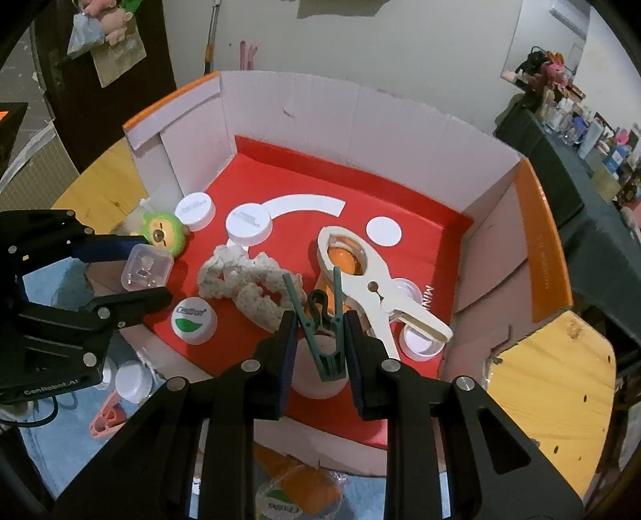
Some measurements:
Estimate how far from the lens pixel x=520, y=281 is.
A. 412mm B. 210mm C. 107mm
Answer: C. 107mm
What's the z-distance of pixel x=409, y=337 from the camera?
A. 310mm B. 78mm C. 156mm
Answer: C. 156mm
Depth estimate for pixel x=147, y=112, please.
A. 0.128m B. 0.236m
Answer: A. 0.128m
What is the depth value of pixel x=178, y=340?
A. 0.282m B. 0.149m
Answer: B. 0.149m
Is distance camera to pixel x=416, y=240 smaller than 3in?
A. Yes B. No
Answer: B. No
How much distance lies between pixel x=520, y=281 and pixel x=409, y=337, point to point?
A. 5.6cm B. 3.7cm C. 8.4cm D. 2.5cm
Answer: C. 8.4cm
